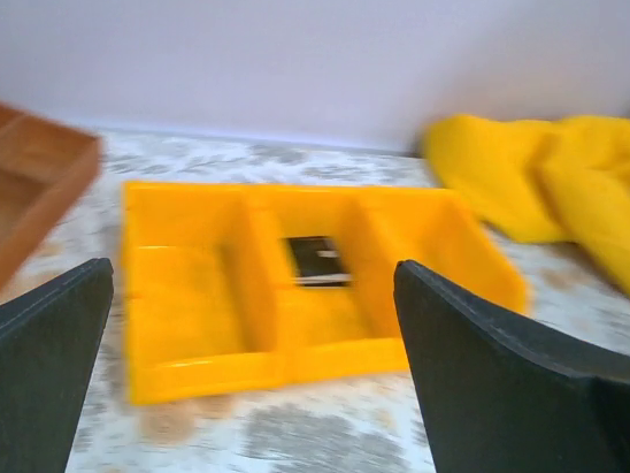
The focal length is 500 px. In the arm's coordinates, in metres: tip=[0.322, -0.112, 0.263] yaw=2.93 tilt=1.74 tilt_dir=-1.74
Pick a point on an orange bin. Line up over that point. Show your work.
Orange bin: pixel (232, 330)
Spot straight below the gripper: below the picture
Error right in the picture ≈ 0.037 m
Error up in the picture ≈ 0.157 m
Picture right, in the arm's axes = (cos(yaw), sin(yaw)) = (cos(2.93), sin(2.93)) = (-0.978, 0.210)
Picture up, in the arm's axes = (-sin(yaw), cos(yaw)) = (-0.210, -0.978)
Move = error right × picture right + error up × picture up = 0.037 × (-0.978, 0.210) + 0.157 × (-0.210, -0.978) = (-0.069, -0.146) m
Goal = tip + move = (0.322, -0.112) + (-0.069, -0.146) = (0.253, -0.258) m
Length of the move = √((-0.069)² + (-0.146)²) = 0.161 m
Lined up already (within 0.02 m)? 0.161 ≥ 0.02, so no
